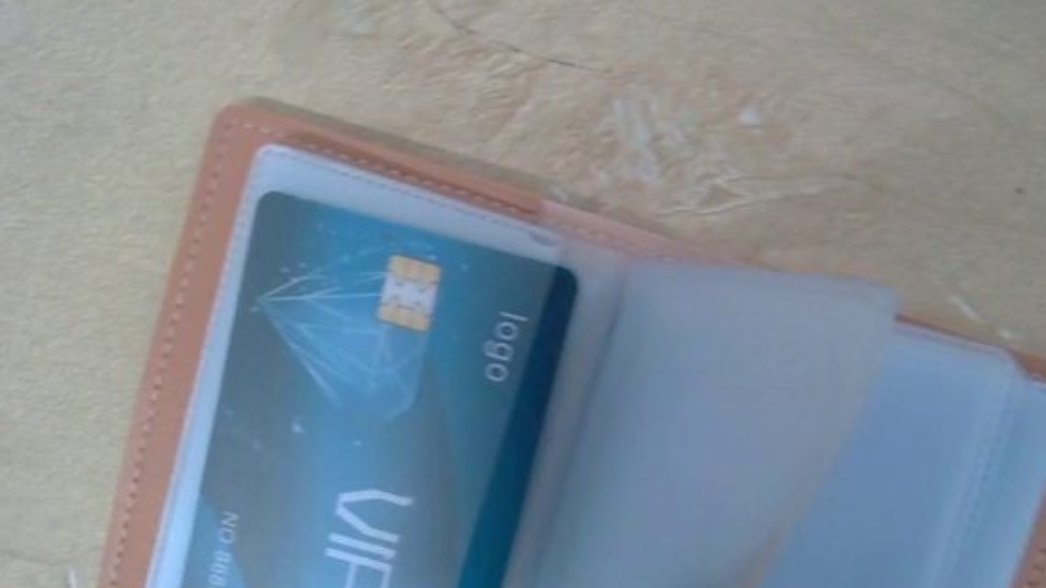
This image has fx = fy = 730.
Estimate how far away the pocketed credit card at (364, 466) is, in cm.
12.7
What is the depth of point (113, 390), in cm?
13.3
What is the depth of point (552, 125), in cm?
12.4
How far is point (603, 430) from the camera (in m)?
0.116
